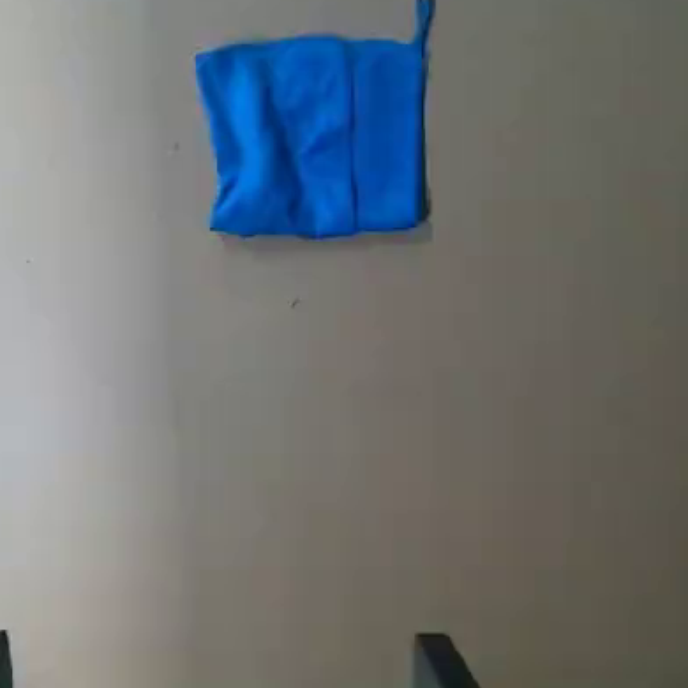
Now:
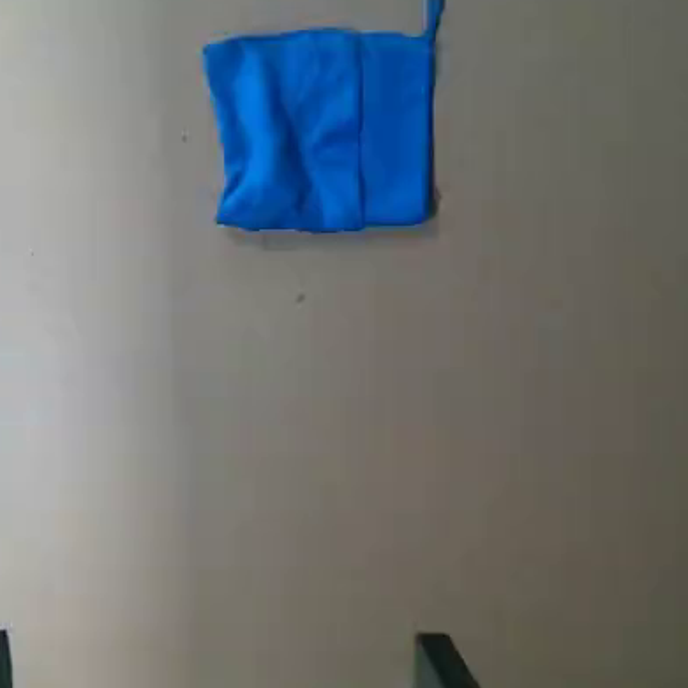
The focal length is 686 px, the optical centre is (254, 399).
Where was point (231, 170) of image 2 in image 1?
[224, 178]
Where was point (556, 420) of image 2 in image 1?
[551, 423]
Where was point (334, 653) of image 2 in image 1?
[332, 658]
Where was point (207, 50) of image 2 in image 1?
[199, 58]
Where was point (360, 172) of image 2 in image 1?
[352, 177]
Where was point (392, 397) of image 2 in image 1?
[387, 402]
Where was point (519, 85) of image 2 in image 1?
[509, 90]
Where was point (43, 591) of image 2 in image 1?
[41, 598]
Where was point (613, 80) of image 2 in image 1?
[602, 84]
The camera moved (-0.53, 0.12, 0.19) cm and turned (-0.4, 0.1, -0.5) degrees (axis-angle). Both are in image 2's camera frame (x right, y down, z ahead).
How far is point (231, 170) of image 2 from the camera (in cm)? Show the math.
In image 1: (224, 178)
Lens distortion: small
Without the rotation = (224, 178) rotated by (0.4, -0.1, 0.5) degrees = (225, 172)
Disparity in x = 225 − 231 = -6 px, too small to triangulate
Estimated depth ≈ 54.1 cm
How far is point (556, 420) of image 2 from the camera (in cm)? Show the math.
In image 1: (551, 423)
Lens distortion: small
Without the rotation = (551, 423) rotated by (0.4, -0.1, 0.5) degrees = (549, 421)
Disparity in x = 549 − 556 = -7 px, too small to triangulate
Estimated depth ≈ 59.2 cm
